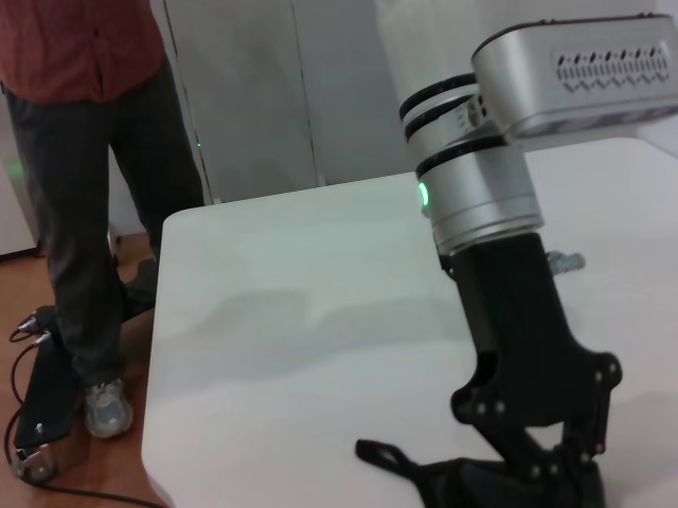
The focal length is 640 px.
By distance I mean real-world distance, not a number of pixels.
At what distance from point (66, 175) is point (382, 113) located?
109.6 cm

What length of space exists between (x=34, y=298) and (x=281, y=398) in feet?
5.607

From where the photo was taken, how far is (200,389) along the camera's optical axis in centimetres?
46.2

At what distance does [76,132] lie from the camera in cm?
115.2

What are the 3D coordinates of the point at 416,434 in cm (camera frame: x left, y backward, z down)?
(-4.5, -40.9, 11.3)

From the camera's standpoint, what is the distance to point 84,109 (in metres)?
1.140

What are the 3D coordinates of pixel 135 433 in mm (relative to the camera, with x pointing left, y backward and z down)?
(464, -1427, 391)

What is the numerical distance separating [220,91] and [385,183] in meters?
1.346

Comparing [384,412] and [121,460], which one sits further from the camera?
[121,460]

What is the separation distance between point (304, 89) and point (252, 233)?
138.5 centimetres

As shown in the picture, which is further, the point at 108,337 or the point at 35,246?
the point at 35,246

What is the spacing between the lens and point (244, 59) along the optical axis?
1897mm

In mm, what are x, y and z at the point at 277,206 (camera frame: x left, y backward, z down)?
(75, -704, -55)

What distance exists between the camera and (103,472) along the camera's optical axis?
4.391ft

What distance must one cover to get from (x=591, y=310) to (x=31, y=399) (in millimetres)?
1254

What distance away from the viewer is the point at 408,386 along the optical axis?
1.467 feet

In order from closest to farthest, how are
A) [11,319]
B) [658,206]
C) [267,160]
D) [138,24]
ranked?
[658,206], [138,24], [11,319], [267,160]

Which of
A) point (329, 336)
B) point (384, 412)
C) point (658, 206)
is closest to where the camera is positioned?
point (384, 412)

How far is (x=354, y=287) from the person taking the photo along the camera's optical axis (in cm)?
55.8

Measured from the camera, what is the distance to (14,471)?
4.307 feet

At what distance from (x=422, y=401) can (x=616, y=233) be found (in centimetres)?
28.8

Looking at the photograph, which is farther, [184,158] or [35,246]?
[35,246]

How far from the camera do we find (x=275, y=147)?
204.8cm
